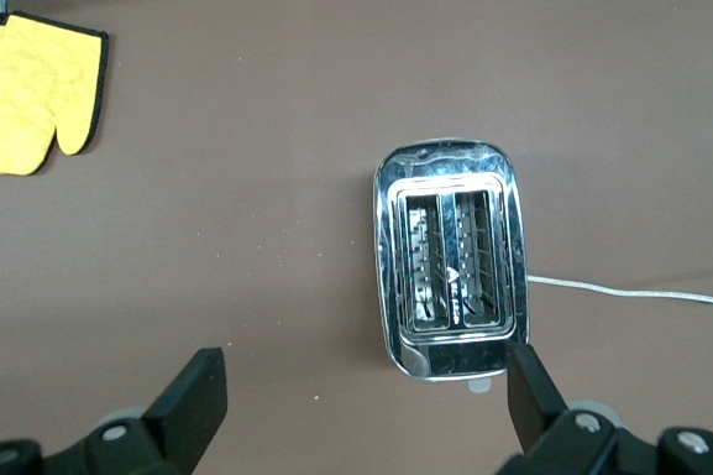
Q1. What would you say the width of the toaster at x=451, y=259 is? Use a full sentence.
A1. The real-world width of the toaster at x=451, y=259 is close to 15.4 centimetres.

Q2. how long is the thing, the toaster at x=451, y=259
Use a full sentence.
A2. The true length of the toaster at x=451, y=259, not its pixel size, is 24.5 centimetres.

Q3. Please report the distance between the lens and the toaster at x=451, y=259. Use a full sentence.
A3. Seen from the camera, the toaster at x=451, y=259 lies at a depth of 49.2 centimetres.

